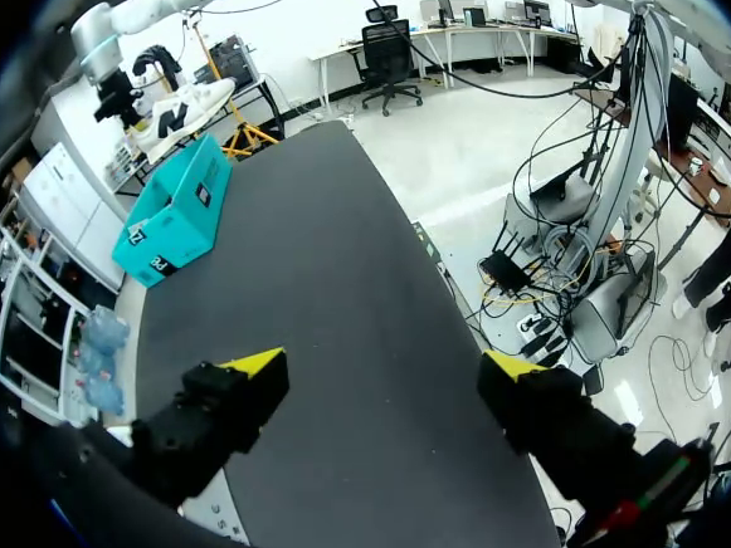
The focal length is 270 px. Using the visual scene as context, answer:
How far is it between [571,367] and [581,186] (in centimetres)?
78.5

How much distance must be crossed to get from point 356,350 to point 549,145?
2206 mm

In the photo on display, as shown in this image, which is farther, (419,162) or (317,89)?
(317,89)

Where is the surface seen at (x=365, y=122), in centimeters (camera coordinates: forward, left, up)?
(227.8, 1.5, 146.8)

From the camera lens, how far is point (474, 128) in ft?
6.038

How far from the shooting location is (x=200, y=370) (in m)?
0.070

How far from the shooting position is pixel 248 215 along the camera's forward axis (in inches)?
22.72

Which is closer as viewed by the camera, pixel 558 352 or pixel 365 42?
pixel 558 352

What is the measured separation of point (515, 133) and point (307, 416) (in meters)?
2.328

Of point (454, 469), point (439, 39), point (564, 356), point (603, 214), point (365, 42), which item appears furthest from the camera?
point (439, 39)

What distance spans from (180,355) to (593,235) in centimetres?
123.9

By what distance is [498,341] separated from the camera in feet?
2.847

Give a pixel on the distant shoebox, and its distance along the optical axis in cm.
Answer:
(172, 211), 43.1 cm

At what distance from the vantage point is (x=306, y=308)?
0.397 meters

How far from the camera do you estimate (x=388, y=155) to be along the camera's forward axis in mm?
1875

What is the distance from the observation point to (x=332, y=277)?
0.415m

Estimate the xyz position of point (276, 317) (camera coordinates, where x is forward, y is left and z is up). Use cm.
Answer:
(40.3, 14.2, -7.0)

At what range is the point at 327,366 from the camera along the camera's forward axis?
0.339 m

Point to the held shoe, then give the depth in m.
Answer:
[185,102], 0.386 m
